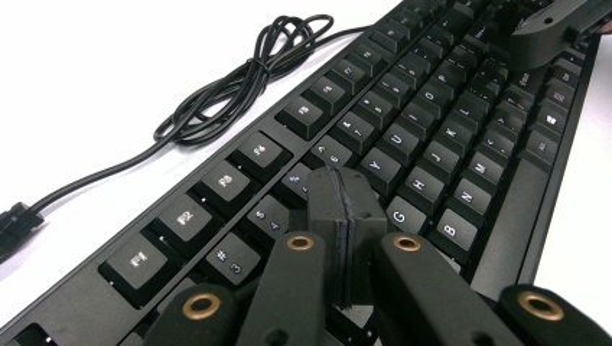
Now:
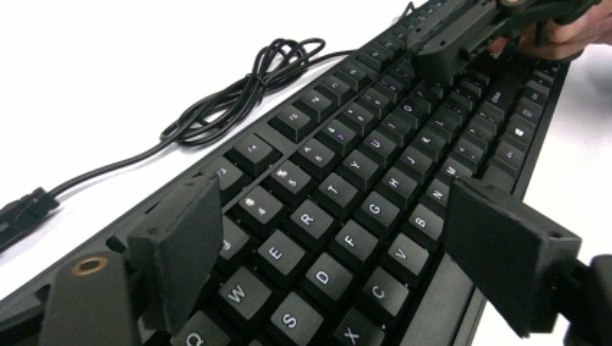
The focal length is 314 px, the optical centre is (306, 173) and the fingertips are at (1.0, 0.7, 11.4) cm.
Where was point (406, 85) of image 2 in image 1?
[426, 69]
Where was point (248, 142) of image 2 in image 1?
[255, 142]
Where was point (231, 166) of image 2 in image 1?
[236, 172]
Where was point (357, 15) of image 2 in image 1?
out of view
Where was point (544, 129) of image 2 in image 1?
[577, 114]
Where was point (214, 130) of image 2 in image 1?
[215, 126]
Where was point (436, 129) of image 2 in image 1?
[461, 119]
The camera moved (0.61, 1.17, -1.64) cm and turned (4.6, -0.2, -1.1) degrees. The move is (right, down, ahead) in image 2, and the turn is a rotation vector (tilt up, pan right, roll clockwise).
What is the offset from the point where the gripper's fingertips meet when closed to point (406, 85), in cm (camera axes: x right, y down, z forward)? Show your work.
In image 1: (426, 69)
Lens distortion: small
Without the rotation = (426, 69) rotated by (-4.6, 0.2, 1.1) degrees = (426, 98)
Shift in x = 426 - 406 = 20 px
Pixels from centre = 426 - 306 = 120 px
Depth = (focal length * move right - pixels from centre * move ahead) / shift = (314 * 0.61 - 120 * (-1.64)) / 20 = (191.54 - (-196.8)) / 20 = 388.34 / 20 = 19.4 cm
Right of the camera = (x - centre x) * depth / focal length = (406 - 306) * 19.4 / 314 = 6.2 cm
Down from the camera = (y - centre y) * depth / focal length = (85 - 173) * 19.4 / 314 = -5.4 cm
From the fingertips = (right, down, depth) - fingertips = (6.2, -5.4, 19.4) - (1.0, 0.7, 11.4) = (5.2, -6.1, 8.0) cm
Would the fingertips close on that exact spot? no
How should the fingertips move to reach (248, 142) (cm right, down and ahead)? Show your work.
In image 1: (255, 142)
Lens distortion: small
Without the rotation = (255, 142) rotated by (-4.6, 0.2, 1.1) degrees = (257, 166)
Shift in y = 166 - 142 = 24 px
Pixels from centre = 166 - 173 = -7 px
Depth = (focal length * move down - pixels from centre * move ahead) / shift = (314 * 1.17 - (-7) * (-1.64)) / 24 = (367.38 - 11.48) / 24 = 355.9 / 24 = 14.8 cm
Right of the camera = (x - centre x) * depth / focal length = (248 - 306) * 14.8 / 314 = -2.7 cm
Down from the camera = (y - centre y) * depth / focal length = (142 - 173) * 14.8 / 314 = -1.5 cm
From the fingertips = (right, down, depth) - fingertips = (-2.7, -1.5, 14.8) - (1.0, 0.7, 11.4) = (-3.7, -2.2, 3.4) cm
Would the fingertips close on that exact spot? no
